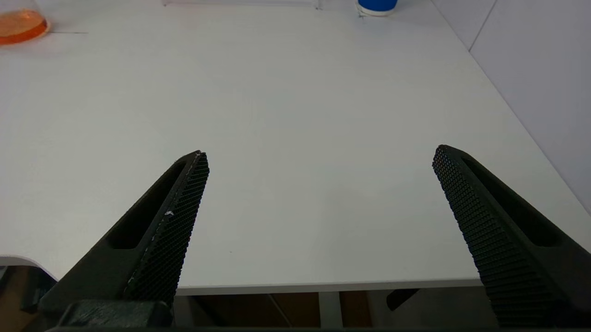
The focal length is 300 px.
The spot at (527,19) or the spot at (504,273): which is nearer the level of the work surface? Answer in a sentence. The spot at (527,19) is lower.
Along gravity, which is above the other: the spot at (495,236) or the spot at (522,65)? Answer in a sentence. The spot at (495,236) is higher.
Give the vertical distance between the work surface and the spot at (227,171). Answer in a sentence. It's 0.00 m up.
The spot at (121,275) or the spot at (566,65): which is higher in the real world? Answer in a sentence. The spot at (121,275) is higher.
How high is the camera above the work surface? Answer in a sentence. It's 0.21 m up.
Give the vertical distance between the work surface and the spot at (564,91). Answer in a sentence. It's 0.05 m up.
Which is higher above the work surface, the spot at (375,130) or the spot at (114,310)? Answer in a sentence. It's the spot at (114,310).
